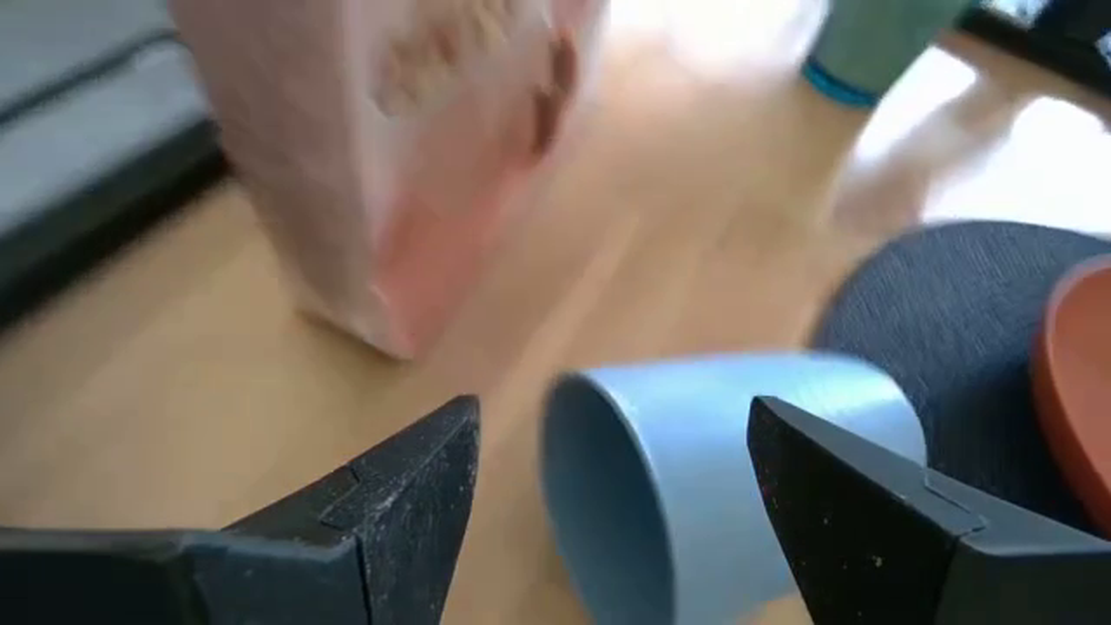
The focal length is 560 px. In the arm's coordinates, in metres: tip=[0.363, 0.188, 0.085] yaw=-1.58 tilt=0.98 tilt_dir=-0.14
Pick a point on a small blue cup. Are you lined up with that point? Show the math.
Small blue cup: at (729, 455)
Going straight down, the gripper lands at: (541, 536)
Offset right in the image ≈ 0.035 m
Offset up in the image ≈ 0.003 m
Image right, in the arm's axes = (cos(yaw), sin(yaw)) = (cos(-1.58), sin(-1.58)) = (-0.009, -1.000)
Image up, in the arm's axes = (-sin(yaw), cos(yaw)) = (1.000, -0.009)
Move = offset right · image right + offset up · image up = 0.035 · (-0.009, -1.000) + 0.003 · (1.000, -0.009) = (0.003, -0.035) m
Target = tip + move = (0.363, 0.188) + (0.003, -0.035) = (0.366, 0.153) m
Distance to move = √(0.003² + (-0.035)²) = 0.035 m
Lined up (within 0.02 m)? 0.035 ≥ 0.02, so no
